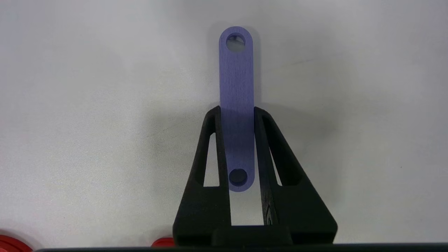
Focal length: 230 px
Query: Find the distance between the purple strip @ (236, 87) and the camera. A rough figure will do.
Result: ~4 in.
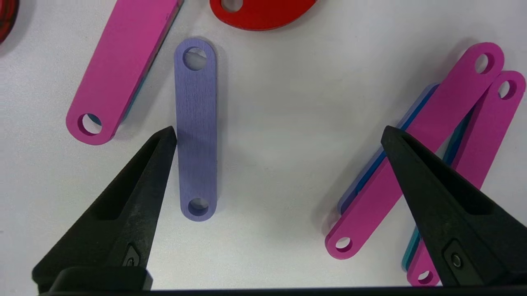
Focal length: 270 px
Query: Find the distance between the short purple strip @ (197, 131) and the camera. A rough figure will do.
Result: ~5 in.
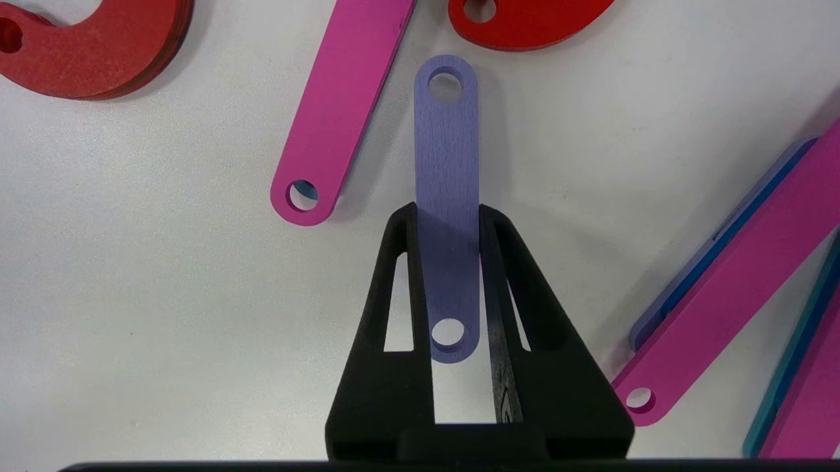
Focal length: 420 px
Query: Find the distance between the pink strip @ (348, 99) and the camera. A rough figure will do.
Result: ~5 in.
